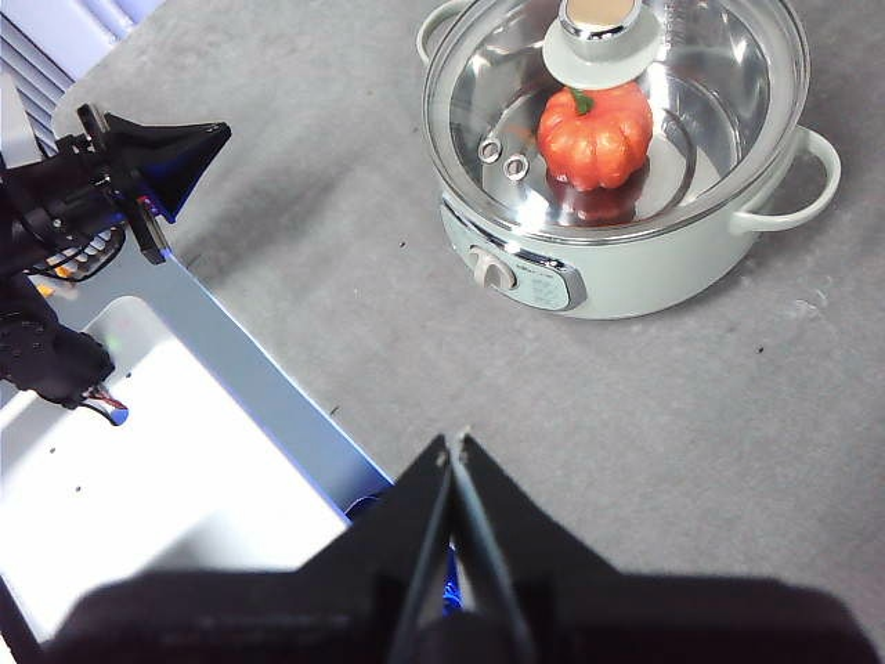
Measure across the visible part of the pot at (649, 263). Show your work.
Actual size ≈ 24.4 cm
Edge pixels: (433, 160), (840, 160)
Size in pixels = 840 - 433 = 407 px
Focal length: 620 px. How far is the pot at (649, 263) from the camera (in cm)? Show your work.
Depth = focal length * actual size / size in pixels = 620 * 24.4 / 407 = 37.2 cm
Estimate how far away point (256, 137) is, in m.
0.64
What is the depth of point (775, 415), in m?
0.43
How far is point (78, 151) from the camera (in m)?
0.44
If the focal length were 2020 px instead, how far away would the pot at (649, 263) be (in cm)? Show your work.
Depth = focal length * actual size / size in pixels = 2020 * 24.4 / 407 = 121.1 cm
